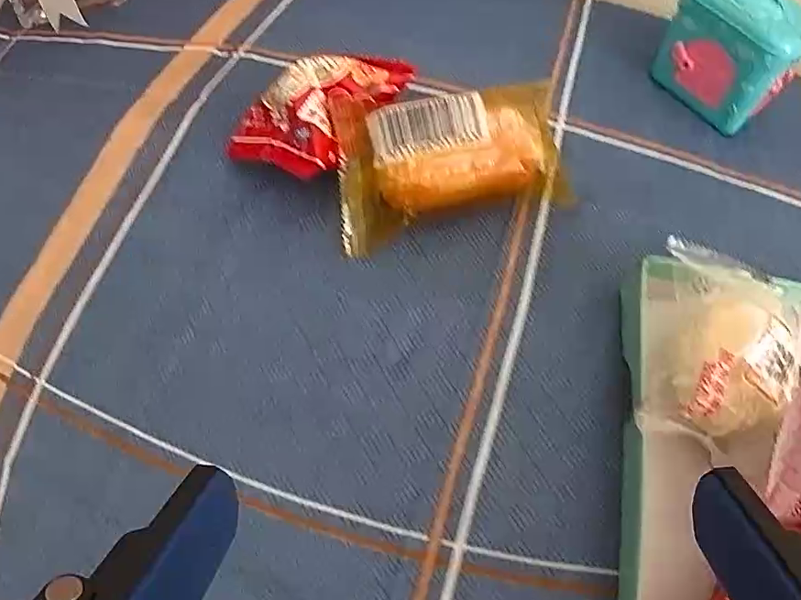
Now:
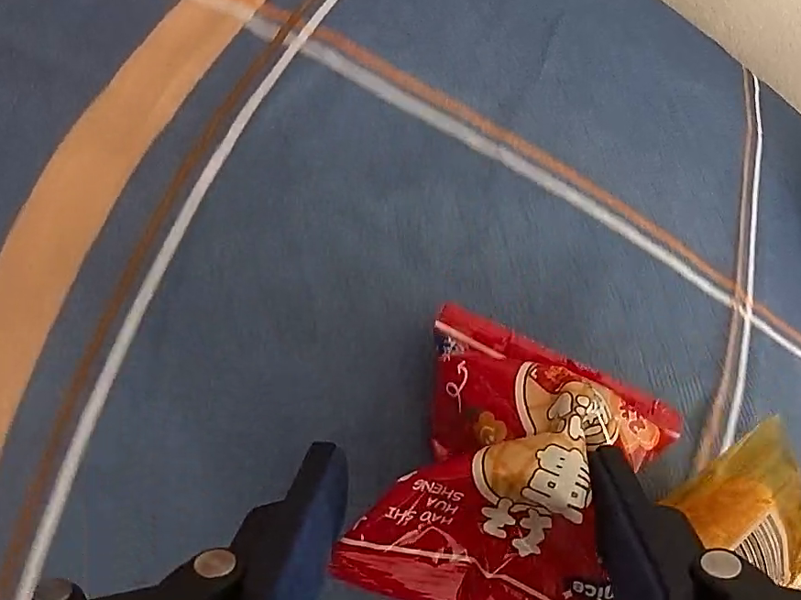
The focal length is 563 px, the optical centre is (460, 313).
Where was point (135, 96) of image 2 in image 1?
[159, 93]
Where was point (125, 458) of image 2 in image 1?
[146, 234]
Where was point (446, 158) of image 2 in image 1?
hidden
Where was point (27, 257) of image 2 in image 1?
[107, 164]
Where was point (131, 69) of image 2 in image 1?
[157, 83]
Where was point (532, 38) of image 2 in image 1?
[380, 19]
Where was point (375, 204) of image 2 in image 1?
hidden
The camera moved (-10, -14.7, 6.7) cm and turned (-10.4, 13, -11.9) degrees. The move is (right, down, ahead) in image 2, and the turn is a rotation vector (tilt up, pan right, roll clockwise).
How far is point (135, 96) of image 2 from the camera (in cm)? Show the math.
In image 1: (159, 93)
Lens distortion: too large to triangulate
Depth by eye ≈ 13.5 cm
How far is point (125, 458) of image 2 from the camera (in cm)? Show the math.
In image 1: (146, 234)
Lens distortion: too large to triangulate
Depth by eye ≈ 11.8 cm
